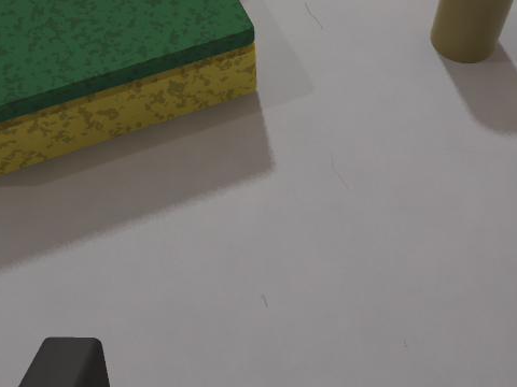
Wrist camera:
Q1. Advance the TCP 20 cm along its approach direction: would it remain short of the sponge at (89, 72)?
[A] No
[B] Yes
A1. [A]

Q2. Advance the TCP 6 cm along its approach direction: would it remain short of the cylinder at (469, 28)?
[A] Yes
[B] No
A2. [A]

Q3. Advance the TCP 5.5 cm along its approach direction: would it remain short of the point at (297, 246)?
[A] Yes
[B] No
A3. [A]

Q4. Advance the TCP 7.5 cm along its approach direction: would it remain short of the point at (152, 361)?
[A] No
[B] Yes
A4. [A]

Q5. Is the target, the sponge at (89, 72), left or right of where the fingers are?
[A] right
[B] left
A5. [B]

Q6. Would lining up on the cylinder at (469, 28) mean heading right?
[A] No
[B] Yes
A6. [B]

